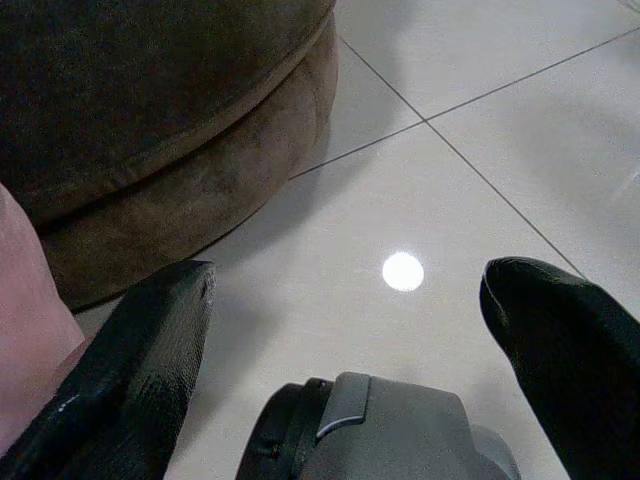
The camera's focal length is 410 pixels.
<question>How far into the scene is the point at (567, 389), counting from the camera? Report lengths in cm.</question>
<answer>Approximately 7.3 centimetres</answer>
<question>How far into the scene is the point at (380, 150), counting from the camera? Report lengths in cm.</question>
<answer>Approximately 56.2 centimetres</answer>
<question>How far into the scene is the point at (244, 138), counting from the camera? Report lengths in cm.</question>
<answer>Approximately 37.9 centimetres</answer>
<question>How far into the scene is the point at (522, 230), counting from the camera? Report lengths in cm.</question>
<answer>Approximately 47.7 centimetres</answer>
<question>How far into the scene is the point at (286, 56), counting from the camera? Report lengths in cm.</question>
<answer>Approximately 35.9 centimetres</answer>
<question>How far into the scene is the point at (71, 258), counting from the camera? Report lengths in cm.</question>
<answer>Approximately 36.3 centimetres</answer>
